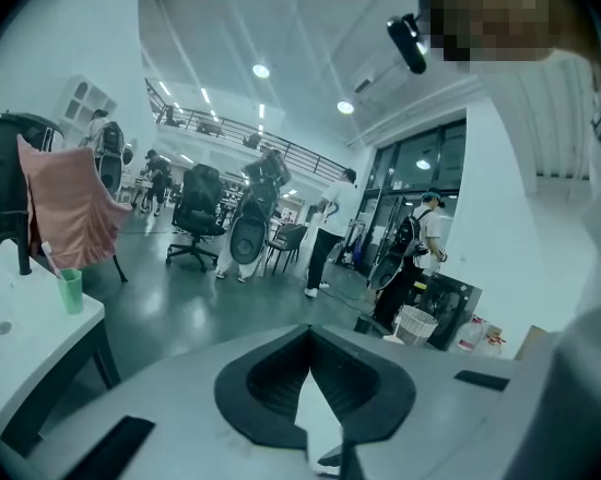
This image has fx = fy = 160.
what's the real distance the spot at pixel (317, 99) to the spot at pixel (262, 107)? roughly 2.03 meters
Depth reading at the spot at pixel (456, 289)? roughly 1.40 meters
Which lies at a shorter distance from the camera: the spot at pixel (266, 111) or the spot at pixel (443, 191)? the spot at pixel (443, 191)
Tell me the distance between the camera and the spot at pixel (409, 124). roughly 3.60 meters
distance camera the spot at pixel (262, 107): roughly 5.14 meters
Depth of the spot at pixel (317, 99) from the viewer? roughly 4.64 meters
